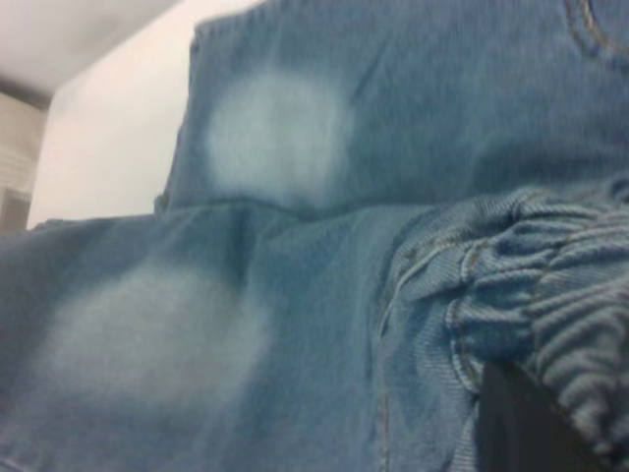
* **distance camera to point (135,159):** 0.673m
* **far object point (158,44) vs point (542,362):** point (158,44)
* **point (173,91)/point (521,454) closer to camera:** point (521,454)
* **Euclidean distance point (173,91) to point (95,98):** 0.244m
